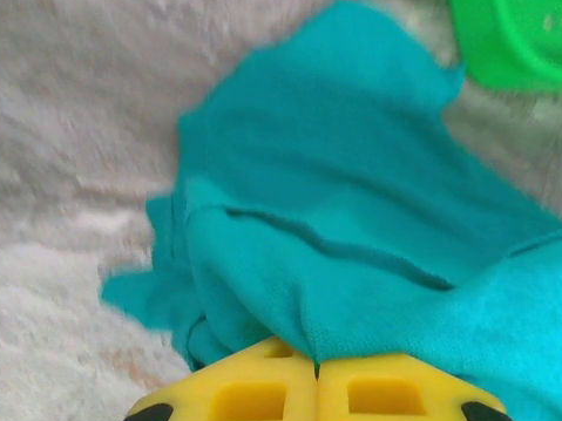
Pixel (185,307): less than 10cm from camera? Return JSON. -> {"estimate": false}
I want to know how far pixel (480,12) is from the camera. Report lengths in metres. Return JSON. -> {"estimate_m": 0.421}
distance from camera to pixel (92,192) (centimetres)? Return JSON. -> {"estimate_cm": 34.2}
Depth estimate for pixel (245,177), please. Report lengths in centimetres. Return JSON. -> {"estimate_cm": 36.5}
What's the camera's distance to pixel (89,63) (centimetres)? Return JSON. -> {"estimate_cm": 36.1}
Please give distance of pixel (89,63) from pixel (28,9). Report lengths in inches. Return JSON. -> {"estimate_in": 2.4}
